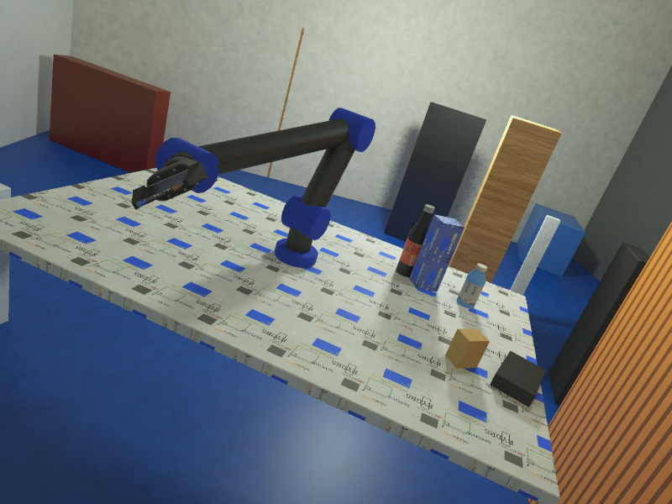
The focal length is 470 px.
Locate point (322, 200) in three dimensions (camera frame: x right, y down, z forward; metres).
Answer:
(-0.038, -0.142, 1.292)

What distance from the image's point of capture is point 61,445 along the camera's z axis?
1.34m

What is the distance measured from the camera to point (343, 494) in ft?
4.81

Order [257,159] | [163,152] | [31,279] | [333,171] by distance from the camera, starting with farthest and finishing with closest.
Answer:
[31,279] → [333,171] → [257,159] → [163,152]

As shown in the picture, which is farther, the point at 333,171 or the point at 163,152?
the point at 333,171

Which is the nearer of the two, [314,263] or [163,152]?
[163,152]

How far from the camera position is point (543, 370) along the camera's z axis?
1.12 m

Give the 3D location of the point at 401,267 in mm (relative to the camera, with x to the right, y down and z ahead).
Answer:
(206, 49, 1474)

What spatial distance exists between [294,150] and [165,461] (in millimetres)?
982

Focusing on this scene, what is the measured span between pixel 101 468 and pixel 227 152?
0.95 metres

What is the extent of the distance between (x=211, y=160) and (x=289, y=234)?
0.35m

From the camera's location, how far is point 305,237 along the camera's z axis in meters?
1.31

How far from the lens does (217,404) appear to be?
1.65 m

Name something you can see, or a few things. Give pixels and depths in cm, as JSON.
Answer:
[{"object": "box", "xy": [436, 253], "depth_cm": 137.7}, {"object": "bottle", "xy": [414, 243], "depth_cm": 143.6}]

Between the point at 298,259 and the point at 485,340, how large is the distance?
53.4 centimetres

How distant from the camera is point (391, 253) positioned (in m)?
1.63

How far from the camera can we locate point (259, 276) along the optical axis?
47.54 inches

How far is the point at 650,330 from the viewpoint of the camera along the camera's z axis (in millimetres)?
1306
